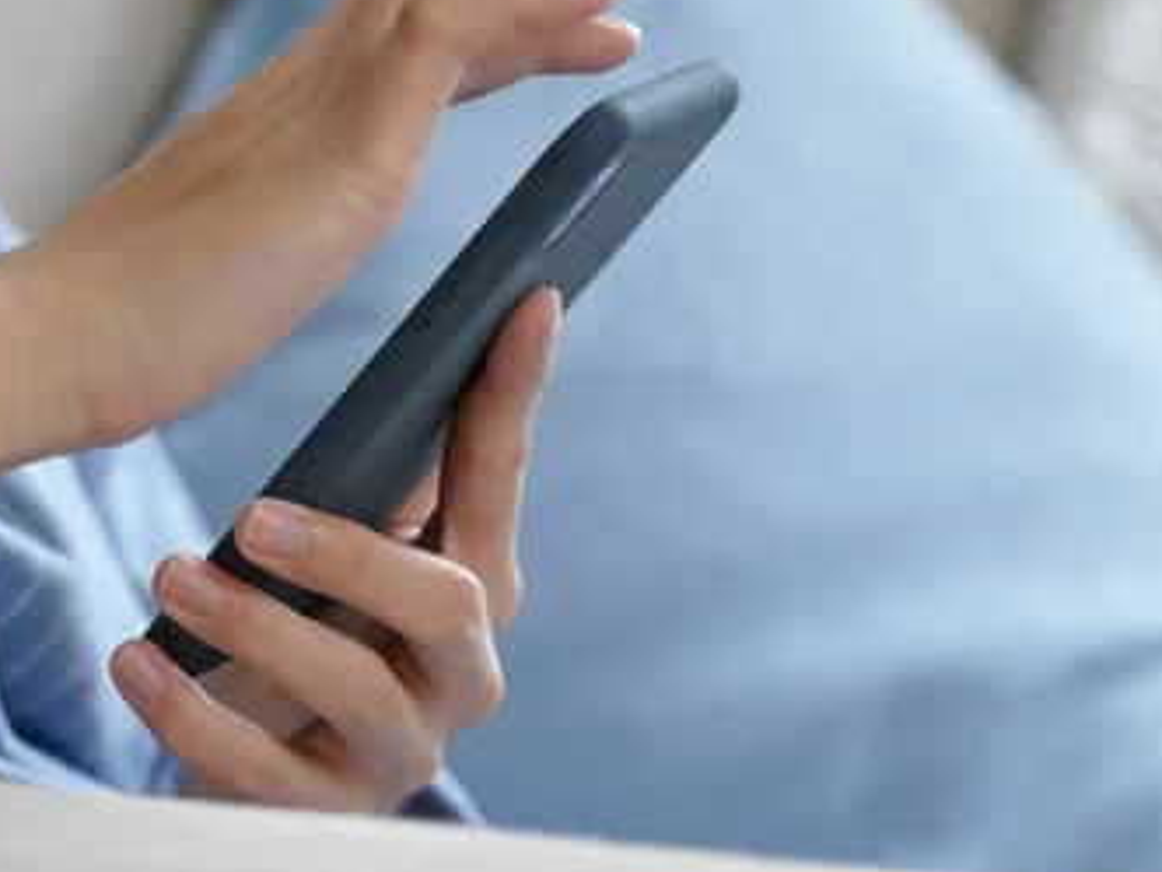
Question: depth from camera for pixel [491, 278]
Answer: 69.9 cm

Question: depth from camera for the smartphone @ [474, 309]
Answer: 70.3 cm

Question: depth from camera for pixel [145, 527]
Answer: 89.1 cm

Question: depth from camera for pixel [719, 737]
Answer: 96.0 cm

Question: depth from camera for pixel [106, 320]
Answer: 66.6 cm

